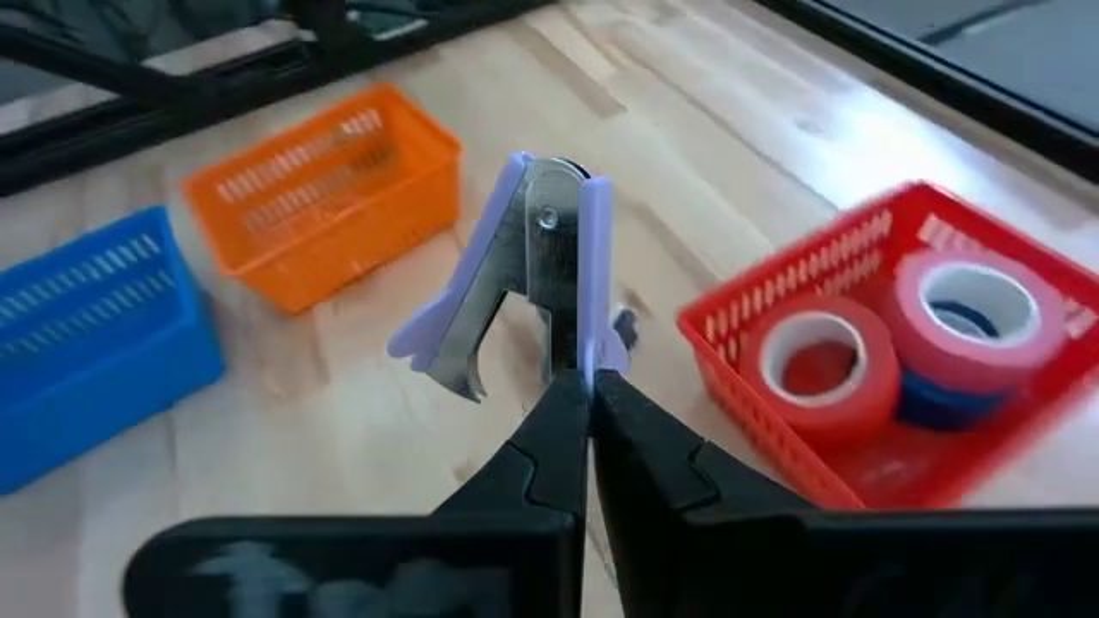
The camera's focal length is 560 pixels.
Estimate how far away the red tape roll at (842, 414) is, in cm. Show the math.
Actual size ≈ 6.6 cm
Edge pixels: (771, 309), (885, 423)
Size in pixels = √((885 − 771)² + (423 − 309)²) = 161 px
Distance = focal length × actual size ÷ size in pixels = 560 × 6.6 ÷ 161 = 23.0 cm
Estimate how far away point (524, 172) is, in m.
0.119
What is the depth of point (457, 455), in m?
0.272
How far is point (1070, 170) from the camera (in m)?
0.333
